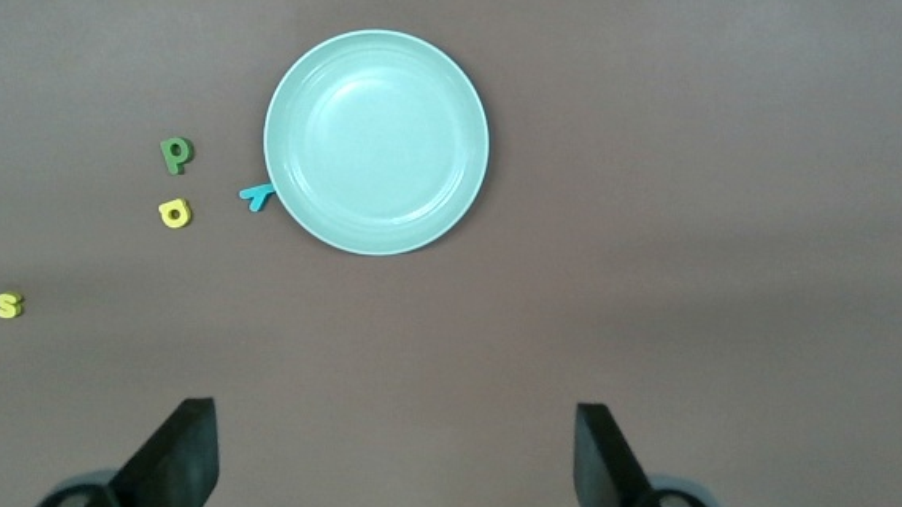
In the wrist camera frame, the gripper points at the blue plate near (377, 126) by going up.
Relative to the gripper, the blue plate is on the left.
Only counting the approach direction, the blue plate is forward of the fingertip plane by 40.6 cm.
